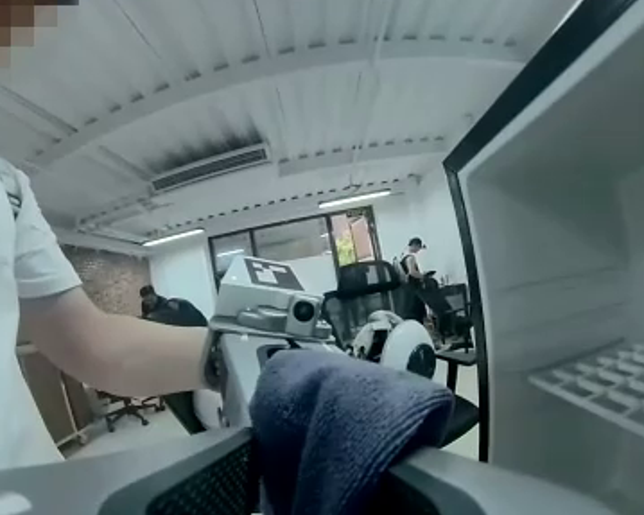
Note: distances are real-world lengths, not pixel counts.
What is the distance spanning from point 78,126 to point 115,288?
3.019 m

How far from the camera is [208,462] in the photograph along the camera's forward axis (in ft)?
0.212

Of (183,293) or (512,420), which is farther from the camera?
(183,293)

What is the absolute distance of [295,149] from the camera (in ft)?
11.603

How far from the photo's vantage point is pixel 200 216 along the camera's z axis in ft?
14.977

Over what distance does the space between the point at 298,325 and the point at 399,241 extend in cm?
467.8

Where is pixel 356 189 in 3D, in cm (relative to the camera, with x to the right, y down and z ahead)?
(58.5, -116.9, 464.8)

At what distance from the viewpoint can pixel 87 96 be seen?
1637 mm

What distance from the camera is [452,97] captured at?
2.778 meters

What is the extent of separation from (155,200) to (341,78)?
113.12 inches

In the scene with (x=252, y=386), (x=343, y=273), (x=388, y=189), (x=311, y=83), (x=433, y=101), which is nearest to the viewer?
(x=252, y=386)

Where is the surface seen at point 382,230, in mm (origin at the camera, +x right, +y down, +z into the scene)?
(1053, -473, 4695)

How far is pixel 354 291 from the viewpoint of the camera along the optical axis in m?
1.405

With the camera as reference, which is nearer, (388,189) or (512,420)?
(512,420)

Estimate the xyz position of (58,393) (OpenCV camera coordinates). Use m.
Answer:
(-2.721, 1.323, 1.822)

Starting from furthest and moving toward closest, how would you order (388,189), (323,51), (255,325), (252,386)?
(388,189) > (323,51) > (255,325) > (252,386)

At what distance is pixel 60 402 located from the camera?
1.804m

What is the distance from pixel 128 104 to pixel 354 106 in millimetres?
2215

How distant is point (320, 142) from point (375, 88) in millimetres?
1101

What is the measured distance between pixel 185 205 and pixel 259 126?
6.503 feet

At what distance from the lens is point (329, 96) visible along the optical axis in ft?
8.444

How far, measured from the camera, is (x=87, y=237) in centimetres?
356.7

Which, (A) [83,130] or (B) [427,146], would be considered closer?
(A) [83,130]
